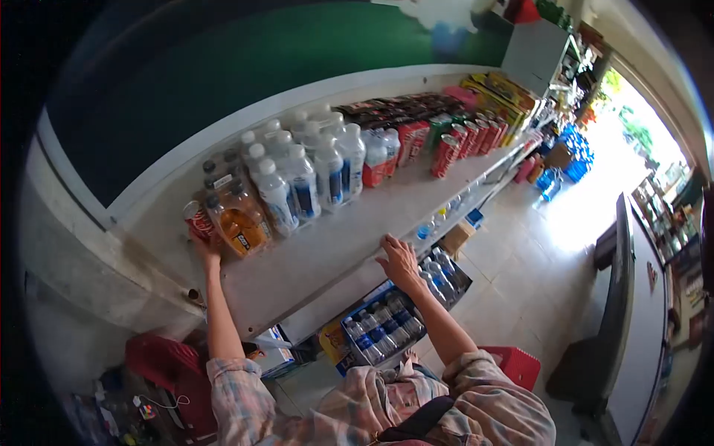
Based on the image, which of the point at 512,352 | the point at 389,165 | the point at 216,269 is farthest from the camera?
the point at 512,352

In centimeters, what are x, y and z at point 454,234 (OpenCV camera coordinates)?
(52.1, -2.6, 131.6)

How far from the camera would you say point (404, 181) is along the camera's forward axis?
0.691m

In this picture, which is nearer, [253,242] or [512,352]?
[253,242]

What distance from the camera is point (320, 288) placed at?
0.495m

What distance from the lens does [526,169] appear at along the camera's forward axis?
2143 millimetres

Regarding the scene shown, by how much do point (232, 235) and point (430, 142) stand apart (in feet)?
2.176

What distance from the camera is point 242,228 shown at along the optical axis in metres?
0.439

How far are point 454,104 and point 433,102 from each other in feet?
0.294

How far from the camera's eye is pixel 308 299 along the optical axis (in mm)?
476

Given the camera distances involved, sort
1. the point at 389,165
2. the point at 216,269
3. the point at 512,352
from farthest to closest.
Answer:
the point at 512,352 → the point at 389,165 → the point at 216,269

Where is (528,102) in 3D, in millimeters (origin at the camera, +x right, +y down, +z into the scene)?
(926, -787, 900)

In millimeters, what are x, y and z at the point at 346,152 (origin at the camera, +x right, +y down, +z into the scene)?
(-47, -189, 474)

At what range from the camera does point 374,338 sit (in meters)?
0.797

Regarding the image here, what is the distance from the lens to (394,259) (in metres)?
0.482

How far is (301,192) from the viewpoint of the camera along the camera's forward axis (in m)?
0.469

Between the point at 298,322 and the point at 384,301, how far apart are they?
356 mm

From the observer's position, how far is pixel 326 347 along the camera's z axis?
116.4cm

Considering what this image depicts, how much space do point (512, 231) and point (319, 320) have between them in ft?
6.866

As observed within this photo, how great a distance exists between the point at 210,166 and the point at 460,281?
0.995m

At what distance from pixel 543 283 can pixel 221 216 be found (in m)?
2.250
